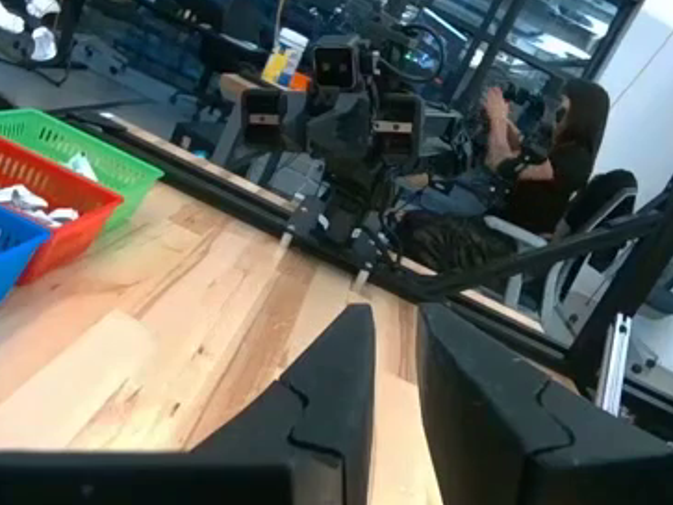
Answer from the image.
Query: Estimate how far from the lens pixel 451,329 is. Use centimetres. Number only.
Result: 9.3
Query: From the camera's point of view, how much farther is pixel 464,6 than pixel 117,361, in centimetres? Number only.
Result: 367.0
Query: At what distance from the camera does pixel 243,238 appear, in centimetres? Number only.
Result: 71.7
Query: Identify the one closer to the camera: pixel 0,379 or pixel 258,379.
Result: pixel 0,379
